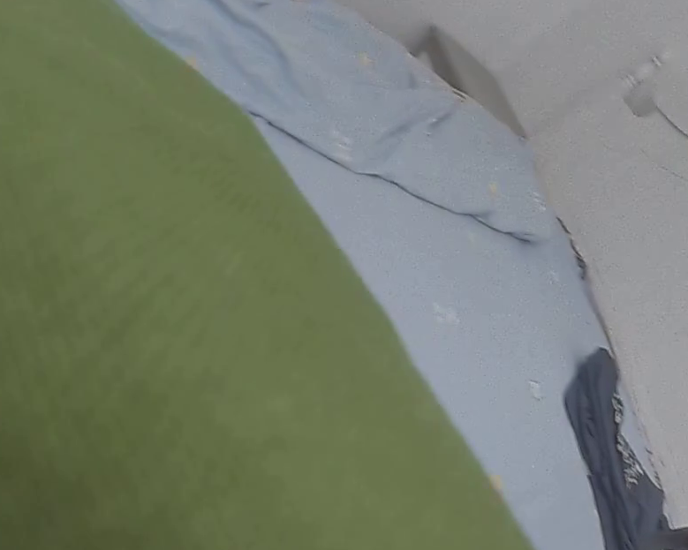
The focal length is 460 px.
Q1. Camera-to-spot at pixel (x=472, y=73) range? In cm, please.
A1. 150.7 centimetres

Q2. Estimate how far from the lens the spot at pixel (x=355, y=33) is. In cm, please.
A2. 76.8 centimetres

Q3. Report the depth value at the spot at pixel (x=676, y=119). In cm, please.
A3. 109.2 centimetres

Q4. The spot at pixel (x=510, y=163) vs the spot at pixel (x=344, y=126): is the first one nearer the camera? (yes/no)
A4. No

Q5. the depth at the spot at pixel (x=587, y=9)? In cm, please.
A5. 146.6 centimetres

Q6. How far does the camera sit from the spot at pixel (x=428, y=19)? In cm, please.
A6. 154.5 centimetres

